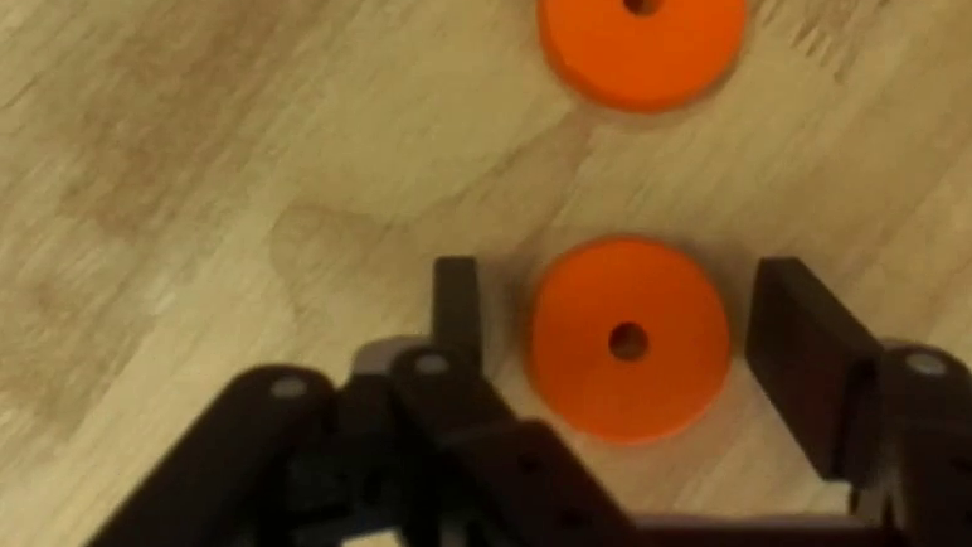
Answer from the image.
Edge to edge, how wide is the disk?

approx. 3.6cm

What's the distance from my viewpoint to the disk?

approx. 16.1cm

